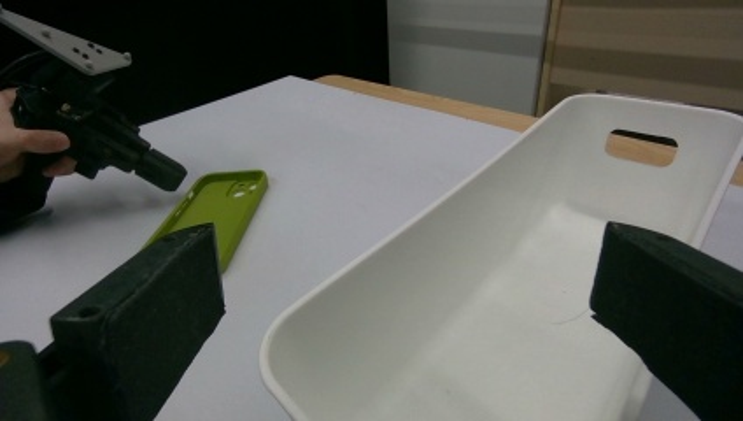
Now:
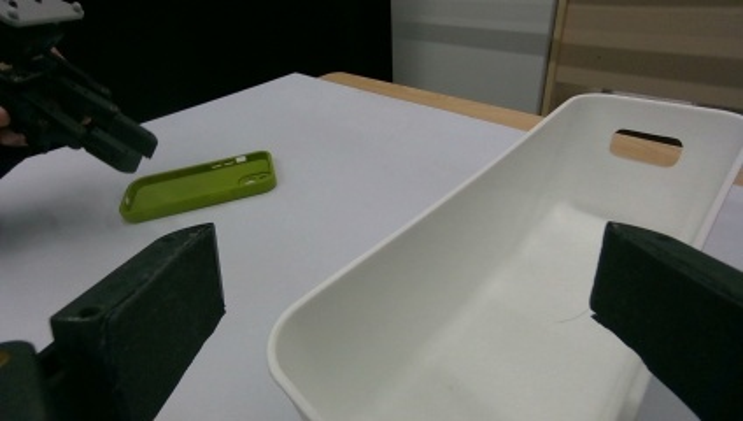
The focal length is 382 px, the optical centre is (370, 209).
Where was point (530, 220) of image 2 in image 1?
[526, 221]
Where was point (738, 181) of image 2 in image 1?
[735, 181]
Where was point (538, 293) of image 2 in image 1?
[536, 295]
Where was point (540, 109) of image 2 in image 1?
[535, 110]
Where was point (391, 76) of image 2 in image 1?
[388, 78]
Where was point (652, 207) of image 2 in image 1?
[648, 207]
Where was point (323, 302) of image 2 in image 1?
[317, 307]
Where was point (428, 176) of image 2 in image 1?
[424, 178]
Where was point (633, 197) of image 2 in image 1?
[629, 197]
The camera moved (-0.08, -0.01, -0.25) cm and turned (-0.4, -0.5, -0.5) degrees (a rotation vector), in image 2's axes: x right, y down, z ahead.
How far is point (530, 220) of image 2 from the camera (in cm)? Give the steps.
In image 1: (526, 221)
Lens distortion: small
Corrected for the turn = (526, 221) rotated by (0.4, 0.5, 0.5) degrees = (530, 220)
Parallax in x = 530 - 530 = 0 px, too small to triangulate
Estimated depth ~ 27.9 cm
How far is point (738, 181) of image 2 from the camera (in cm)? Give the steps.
In image 1: (735, 181)
Lens distortion: small
Corrected for the turn = (735, 181) rotated by (0.4, 0.5, 0.5) degrees = (742, 181)
Parallax in x = 742 - 738 = 4 px, too small to triangulate
Estimated depth ~ 33.7 cm
